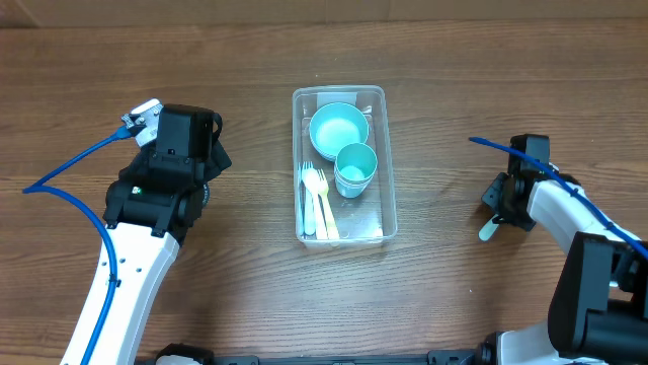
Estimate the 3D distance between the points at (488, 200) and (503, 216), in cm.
4.0
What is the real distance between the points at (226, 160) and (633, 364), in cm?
54.8
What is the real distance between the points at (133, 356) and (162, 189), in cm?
16.2
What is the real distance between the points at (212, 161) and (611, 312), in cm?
50.9
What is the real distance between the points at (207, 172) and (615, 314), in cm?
51.5
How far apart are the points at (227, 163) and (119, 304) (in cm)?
29.9
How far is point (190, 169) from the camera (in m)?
0.517
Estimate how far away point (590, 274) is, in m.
0.456
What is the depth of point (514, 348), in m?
0.640
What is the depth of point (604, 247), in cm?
46.0
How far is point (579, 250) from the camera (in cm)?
46.7
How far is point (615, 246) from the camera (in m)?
0.480
